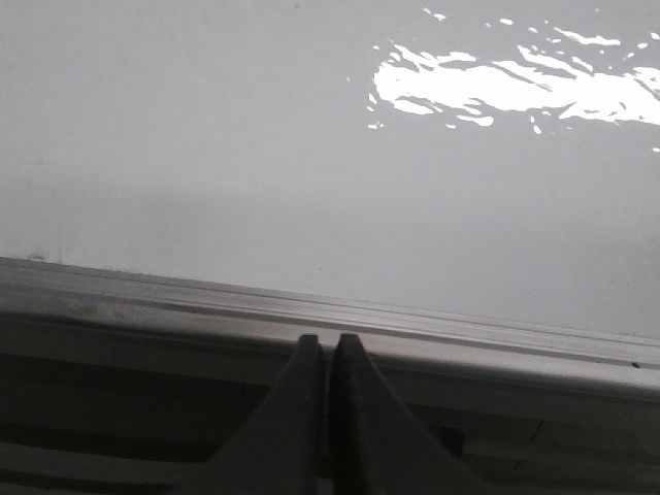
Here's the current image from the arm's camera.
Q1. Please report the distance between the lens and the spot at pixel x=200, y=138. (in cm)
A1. It's about 21.1cm away.

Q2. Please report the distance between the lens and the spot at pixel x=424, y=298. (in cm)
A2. It's about 19.7cm away.

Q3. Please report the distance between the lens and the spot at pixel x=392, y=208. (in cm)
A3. It's about 20.8cm away.

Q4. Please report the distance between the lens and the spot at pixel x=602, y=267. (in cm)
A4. It's about 20.5cm away.

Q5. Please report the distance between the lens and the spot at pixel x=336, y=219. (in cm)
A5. It's about 20.1cm away.

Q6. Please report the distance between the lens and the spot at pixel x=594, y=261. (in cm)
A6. It's about 20.5cm away.

